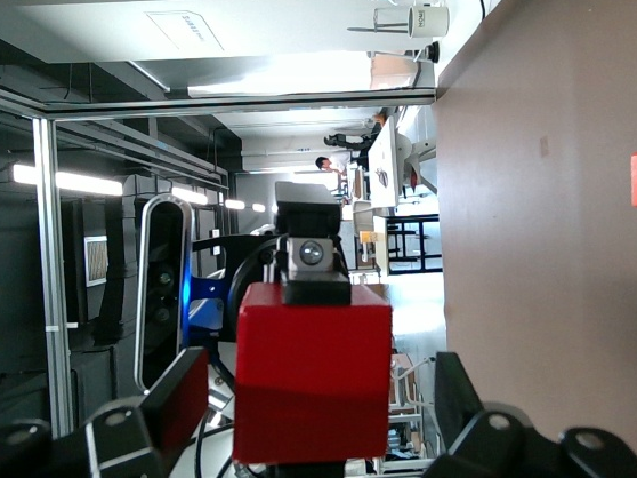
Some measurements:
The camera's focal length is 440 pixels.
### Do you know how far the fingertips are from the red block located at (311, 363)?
2.9cm

